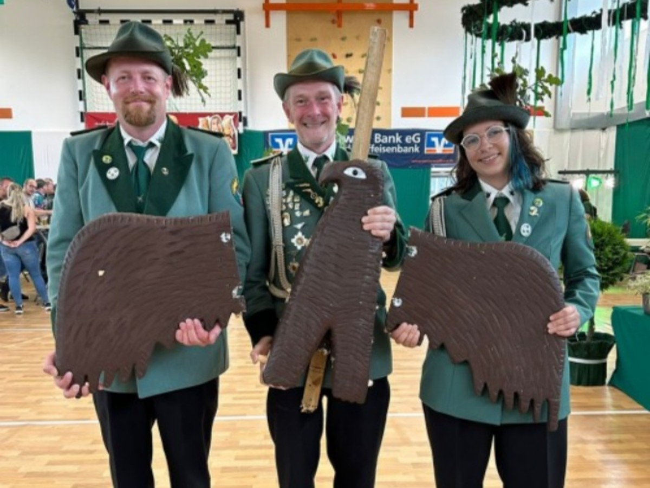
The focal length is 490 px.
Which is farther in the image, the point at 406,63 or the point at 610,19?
the point at 406,63

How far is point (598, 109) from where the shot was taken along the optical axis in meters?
8.70

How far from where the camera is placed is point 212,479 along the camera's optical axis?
2.15 m

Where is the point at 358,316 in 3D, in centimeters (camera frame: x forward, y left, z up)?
(110, -7, -16)

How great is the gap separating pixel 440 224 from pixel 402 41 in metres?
8.66

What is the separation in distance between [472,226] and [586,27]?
5.83 metres

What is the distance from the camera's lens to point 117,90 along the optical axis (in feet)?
3.90

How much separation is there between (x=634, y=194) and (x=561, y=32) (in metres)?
3.38

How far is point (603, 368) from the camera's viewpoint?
319cm

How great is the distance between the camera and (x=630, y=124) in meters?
8.16

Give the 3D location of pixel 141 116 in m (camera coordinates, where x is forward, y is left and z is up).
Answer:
(1.18, 0.44, 0.30)

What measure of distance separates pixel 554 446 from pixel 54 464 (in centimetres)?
217

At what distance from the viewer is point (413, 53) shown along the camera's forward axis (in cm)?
905

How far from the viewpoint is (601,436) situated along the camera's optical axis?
8.26ft

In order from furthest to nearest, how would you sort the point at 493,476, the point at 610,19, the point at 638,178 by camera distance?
the point at 638,178 > the point at 610,19 > the point at 493,476

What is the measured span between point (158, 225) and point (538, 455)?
104 centimetres

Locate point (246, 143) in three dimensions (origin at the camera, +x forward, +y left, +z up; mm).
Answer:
(9008, 1438, 1834)

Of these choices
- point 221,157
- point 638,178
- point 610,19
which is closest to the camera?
point 221,157

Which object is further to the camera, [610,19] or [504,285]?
[610,19]

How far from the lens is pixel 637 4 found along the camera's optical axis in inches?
177

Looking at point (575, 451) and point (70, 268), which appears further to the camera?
point (575, 451)

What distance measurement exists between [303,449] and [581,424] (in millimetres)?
2045

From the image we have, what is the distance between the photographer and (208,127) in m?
8.30
